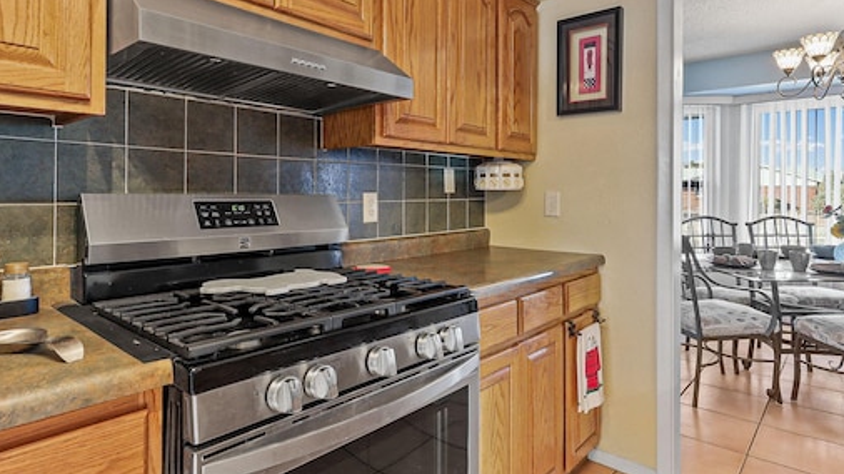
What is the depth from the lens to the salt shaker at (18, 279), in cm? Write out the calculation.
Opposite edges: (16, 262), (16, 300)
Real size across the line of sight ~ 8.6 cm
Size in pixels = 300 - 262 = 38 px
Focal length ~ 510 px
Depth = focal length * real size / size in pixels = 510 * 8.6 / 38 = 115.4 cm
